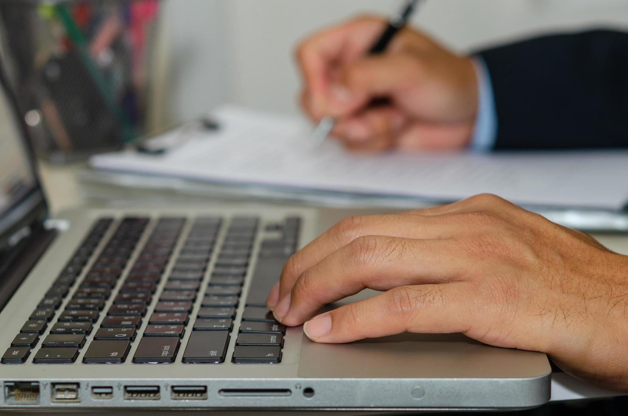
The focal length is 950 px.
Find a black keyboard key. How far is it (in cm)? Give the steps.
Location: (107, 352)
Edge pixels: (83, 356), (130, 349)
Size in the image = √((130 - 83)² + (356 - 349)²) = 48 px
True size ≈ 1.8 cm
Depth = focal length × true size / size in the image = 950 × 1.8 / 48 = 35.6 cm
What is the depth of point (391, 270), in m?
0.360
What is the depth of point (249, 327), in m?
0.369
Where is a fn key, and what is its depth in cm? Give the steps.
Location: (257, 354)
Edge pixels: (233, 355), (281, 354)
Size in the image = √((281 - 233)² + (355 - 354)²) = 48 px
True size ≈ 1.7 cm
Depth = focal length × true size / size in the image = 950 × 1.7 / 48 = 33.6 cm
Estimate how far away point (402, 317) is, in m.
0.347
